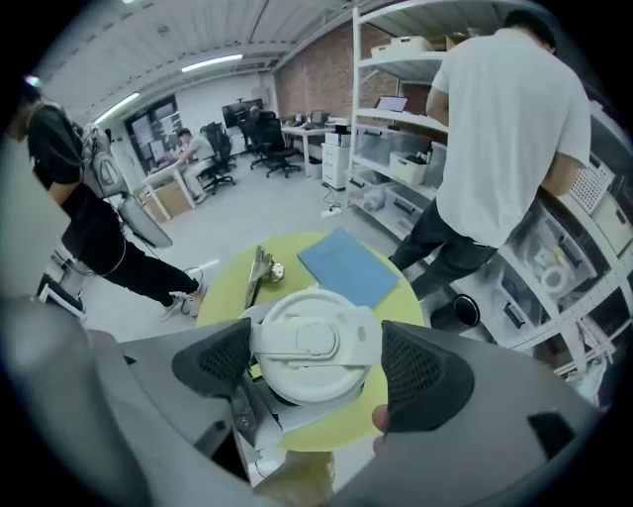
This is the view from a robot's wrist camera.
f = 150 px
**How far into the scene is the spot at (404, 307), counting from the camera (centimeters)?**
29.1 cm.

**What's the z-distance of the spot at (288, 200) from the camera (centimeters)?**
196.3 cm.

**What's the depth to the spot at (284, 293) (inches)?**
12.5 in.

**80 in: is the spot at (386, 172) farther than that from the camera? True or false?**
False.

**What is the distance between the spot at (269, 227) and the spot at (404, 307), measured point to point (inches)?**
60.4 in.

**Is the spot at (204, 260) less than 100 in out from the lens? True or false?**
True.

